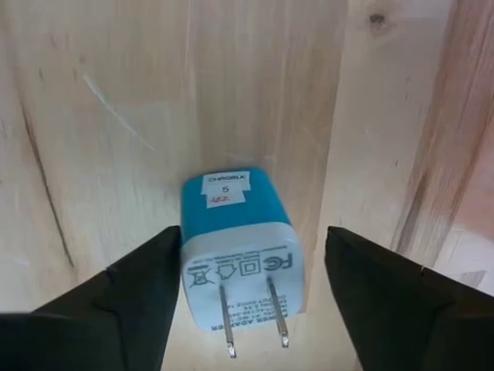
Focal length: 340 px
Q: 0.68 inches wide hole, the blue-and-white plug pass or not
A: nope
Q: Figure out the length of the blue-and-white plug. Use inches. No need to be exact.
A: about 2 inches
